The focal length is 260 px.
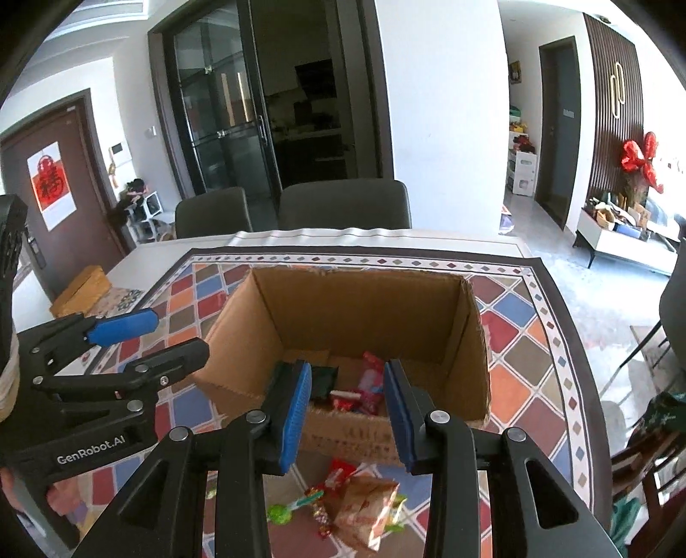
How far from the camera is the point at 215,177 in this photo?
5.316 ft

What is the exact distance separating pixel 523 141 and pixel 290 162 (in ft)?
10.26

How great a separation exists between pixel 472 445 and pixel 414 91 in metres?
1.34

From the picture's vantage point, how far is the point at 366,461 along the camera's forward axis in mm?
230

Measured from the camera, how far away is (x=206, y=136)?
1.40m

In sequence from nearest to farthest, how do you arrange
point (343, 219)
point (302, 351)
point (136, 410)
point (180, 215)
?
point (136, 410) < point (302, 351) < point (343, 219) < point (180, 215)

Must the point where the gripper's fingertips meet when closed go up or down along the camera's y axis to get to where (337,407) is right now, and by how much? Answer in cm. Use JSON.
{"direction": "down", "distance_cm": 8.5}

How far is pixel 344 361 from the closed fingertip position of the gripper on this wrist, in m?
0.22

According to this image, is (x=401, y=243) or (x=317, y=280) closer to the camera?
(x=317, y=280)

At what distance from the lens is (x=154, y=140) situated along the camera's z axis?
4.350 feet

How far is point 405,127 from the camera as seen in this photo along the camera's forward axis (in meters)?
1.06

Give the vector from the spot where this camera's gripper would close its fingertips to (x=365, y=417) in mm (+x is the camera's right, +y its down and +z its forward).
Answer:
(10, 35, 15)

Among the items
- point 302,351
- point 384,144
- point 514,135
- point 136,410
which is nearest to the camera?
point 136,410

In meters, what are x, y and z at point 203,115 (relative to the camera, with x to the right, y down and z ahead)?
(-0.971, -1.220, 1.291)

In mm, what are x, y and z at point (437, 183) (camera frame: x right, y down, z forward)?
(463, -573, 1218)

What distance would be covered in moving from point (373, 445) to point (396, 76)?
134.9 cm

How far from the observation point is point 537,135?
2.16 meters

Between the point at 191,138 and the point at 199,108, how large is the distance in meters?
0.23

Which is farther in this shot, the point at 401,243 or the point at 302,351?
the point at 401,243

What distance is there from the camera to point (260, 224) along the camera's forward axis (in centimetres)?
181.4

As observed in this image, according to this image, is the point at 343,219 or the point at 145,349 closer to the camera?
the point at 145,349

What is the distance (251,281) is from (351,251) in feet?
1.10

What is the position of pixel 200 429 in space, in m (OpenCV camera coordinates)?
(-0.200, 0.183, 0.287)

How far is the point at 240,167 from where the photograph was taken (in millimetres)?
1535

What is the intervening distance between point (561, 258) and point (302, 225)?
2.13 m

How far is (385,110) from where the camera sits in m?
1.03

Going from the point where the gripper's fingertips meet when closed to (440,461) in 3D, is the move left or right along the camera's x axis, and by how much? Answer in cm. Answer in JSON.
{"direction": "right", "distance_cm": 2.5}
